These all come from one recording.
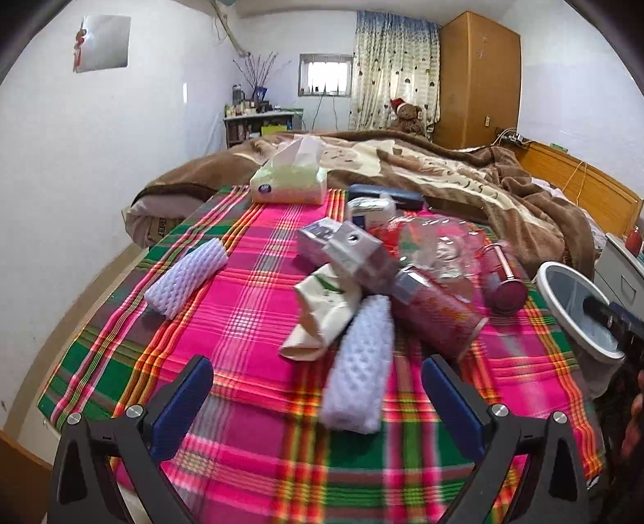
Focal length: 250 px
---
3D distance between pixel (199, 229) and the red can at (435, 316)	36 cm
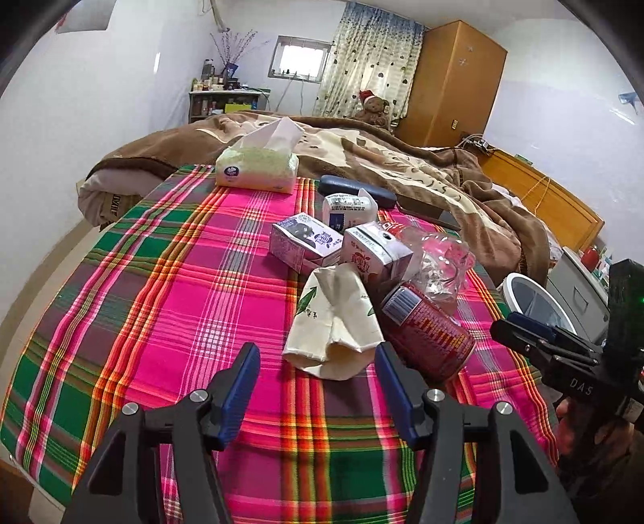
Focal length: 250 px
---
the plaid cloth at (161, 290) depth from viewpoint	20 cm
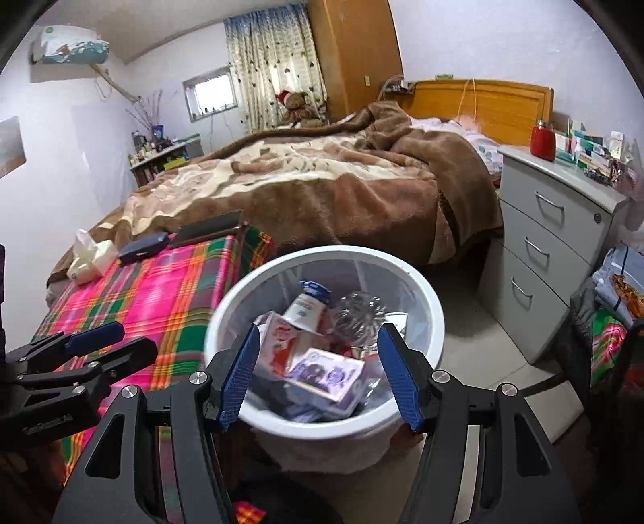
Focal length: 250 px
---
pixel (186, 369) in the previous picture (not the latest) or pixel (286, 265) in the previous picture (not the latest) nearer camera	pixel (186, 369) in the previous picture (not the latest)
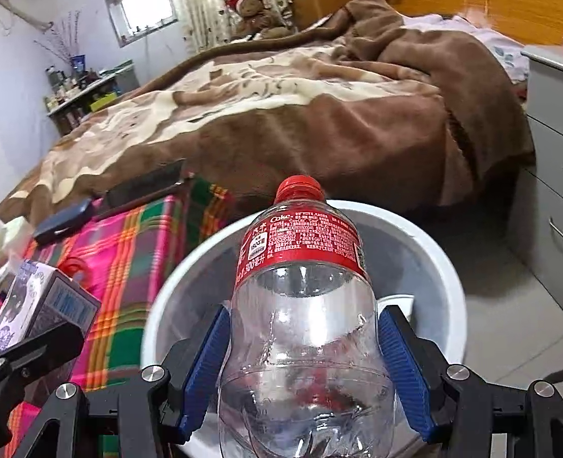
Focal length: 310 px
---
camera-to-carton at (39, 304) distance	11 cm
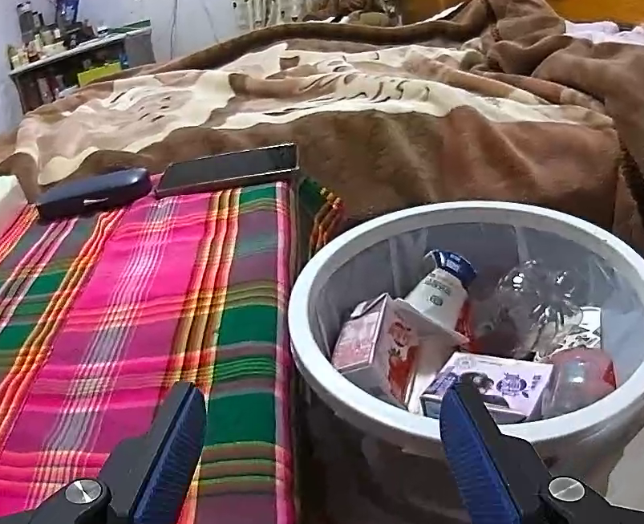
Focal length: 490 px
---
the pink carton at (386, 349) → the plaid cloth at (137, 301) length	18 cm
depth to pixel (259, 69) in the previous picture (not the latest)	107 cm
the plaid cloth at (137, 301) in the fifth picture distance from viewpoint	34 cm
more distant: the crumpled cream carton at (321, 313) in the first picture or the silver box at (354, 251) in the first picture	the silver box
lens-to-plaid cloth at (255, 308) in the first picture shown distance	23 cm
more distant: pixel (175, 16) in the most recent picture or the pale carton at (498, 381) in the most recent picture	pixel (175, 16) in the most recent picture
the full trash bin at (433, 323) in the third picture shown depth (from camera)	20 cm
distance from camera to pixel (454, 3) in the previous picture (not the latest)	92 cm
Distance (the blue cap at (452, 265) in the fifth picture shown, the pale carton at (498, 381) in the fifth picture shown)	11 cm
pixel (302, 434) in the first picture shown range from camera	13 cm
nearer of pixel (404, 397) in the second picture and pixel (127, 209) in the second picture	pixel (404, 397) in the second picture
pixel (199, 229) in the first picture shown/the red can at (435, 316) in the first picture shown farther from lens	pixel (199, 229) in the first picture shown
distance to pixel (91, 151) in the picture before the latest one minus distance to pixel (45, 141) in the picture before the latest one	-91 cm
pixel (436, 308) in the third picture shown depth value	21 cm
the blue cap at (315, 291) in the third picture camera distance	30 cm
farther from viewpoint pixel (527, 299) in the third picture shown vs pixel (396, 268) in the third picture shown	pixel (527, 299) in the third picture shown
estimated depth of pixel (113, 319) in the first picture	20 cm
